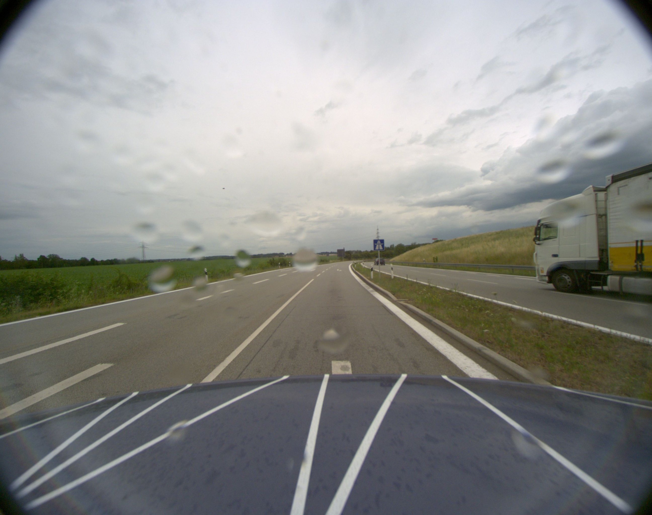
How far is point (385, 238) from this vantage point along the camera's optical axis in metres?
16.9

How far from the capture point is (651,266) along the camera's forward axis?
21.4 ft

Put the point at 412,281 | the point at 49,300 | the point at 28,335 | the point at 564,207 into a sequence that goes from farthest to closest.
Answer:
the point at 412,281 → the point at 49,300 → the point at 564,207 → the point at 28,335

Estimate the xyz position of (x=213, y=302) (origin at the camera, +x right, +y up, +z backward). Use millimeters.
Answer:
(-4462, -1650, -8956)

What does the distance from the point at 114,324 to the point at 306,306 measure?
17.3 feet

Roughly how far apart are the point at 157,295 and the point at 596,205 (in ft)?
61.9

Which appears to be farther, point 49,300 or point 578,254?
point 49,300

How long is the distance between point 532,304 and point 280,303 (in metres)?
8.52

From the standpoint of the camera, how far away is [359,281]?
16.1 metres

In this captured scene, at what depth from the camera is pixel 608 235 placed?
759 cm

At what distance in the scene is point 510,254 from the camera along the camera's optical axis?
26.9m

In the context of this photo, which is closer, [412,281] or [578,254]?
[578,254]

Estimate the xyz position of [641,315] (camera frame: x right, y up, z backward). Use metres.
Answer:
(8.02, -1.41, -5.85)

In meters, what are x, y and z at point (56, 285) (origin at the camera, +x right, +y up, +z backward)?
(-12.23, -1.14, -10.35)

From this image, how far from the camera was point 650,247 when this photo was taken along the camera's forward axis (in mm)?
6541

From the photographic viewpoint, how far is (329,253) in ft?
250

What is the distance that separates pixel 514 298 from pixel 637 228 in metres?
4.02

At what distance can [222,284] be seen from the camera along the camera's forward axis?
15.9m

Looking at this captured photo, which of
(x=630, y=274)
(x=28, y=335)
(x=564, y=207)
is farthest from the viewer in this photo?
(x=564, y=207)

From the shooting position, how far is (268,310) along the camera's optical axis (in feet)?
24.2

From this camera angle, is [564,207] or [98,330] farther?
[564,207]

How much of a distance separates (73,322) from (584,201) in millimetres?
17449

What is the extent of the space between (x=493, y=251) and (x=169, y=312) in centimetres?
3672
